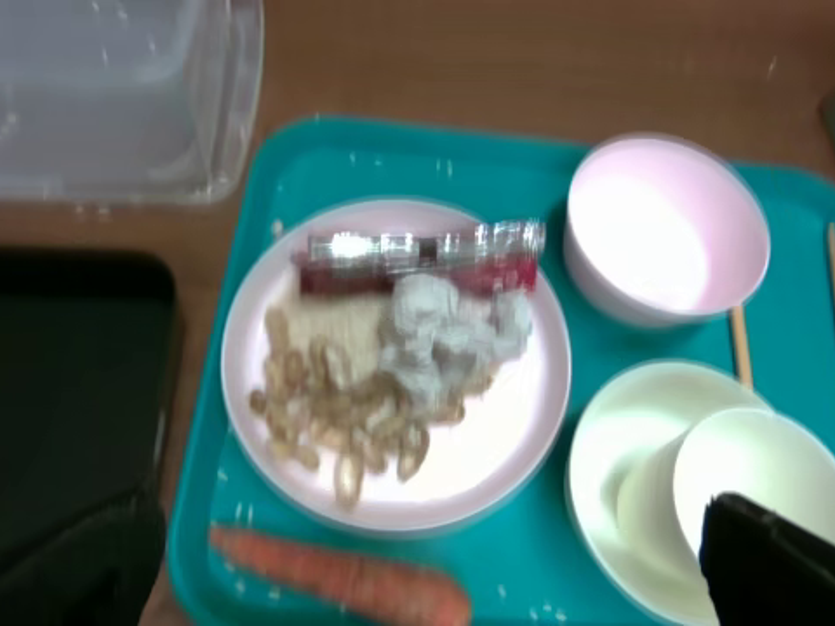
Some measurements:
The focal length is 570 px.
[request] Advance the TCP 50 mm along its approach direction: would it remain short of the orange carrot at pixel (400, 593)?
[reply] yes
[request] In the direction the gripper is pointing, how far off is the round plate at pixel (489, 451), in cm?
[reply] approx. 16.7 cm
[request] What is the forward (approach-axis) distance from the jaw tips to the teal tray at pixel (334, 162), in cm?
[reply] approx. 30.6 cm
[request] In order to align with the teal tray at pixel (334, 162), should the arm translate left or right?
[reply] left
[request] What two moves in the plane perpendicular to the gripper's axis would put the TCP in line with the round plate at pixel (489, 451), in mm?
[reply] 29 mm to the right, 125 mm down
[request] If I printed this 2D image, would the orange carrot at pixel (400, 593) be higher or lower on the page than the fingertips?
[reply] lower
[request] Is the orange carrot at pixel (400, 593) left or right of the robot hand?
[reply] left
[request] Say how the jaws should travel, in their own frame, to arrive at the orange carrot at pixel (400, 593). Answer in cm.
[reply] 1.4 cm to the left, 14.7 cm down, 9.7 cm forward
